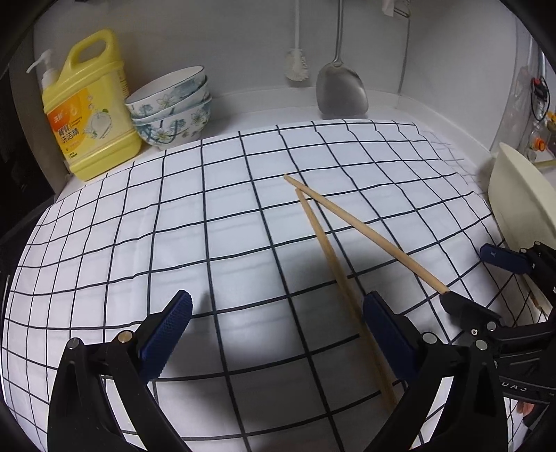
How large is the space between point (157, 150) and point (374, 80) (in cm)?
44.3

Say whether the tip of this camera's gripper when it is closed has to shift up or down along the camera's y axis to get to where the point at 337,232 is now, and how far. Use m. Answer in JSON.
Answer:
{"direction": "up", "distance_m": 0.034}

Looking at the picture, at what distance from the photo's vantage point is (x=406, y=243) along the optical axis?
0.148 m

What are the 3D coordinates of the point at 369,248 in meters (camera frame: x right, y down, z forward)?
(0.067, 0.012, 0.146)

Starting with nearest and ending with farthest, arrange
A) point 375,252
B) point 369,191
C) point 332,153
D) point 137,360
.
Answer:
point 137,360, point 375,252, point 369,191, point 332,153

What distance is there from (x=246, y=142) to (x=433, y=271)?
0.224 m

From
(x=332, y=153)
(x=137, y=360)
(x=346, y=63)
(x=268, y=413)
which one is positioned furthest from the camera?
(x=346, y=63)

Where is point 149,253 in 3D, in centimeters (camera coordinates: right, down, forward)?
(-10.1, 1.7, 14.6)

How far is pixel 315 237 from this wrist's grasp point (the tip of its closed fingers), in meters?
0.047

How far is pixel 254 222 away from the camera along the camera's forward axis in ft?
0.540

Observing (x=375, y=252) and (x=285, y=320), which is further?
(x=375, y=252)

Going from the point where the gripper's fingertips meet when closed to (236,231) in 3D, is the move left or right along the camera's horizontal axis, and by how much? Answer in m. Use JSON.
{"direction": "left", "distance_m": 0.031}

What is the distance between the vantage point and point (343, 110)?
27.8cm

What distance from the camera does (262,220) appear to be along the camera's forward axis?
16.5 cm

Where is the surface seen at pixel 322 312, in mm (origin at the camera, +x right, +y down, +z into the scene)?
(26, 48, 119)

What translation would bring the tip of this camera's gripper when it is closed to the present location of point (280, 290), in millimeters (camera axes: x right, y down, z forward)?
(2, 1, -1)

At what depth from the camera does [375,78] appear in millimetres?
334

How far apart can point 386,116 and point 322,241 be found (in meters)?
0.354

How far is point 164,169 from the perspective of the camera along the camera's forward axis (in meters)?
0.204

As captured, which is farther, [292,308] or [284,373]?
[292,308]

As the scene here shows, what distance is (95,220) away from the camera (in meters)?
0.169

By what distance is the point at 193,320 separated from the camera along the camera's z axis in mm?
115

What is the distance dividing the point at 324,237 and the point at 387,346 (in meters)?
0.091

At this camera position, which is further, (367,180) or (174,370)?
(367,180)

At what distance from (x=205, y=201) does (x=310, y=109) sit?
276mm

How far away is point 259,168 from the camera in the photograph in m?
0.206

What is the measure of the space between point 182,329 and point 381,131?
0.314 metres
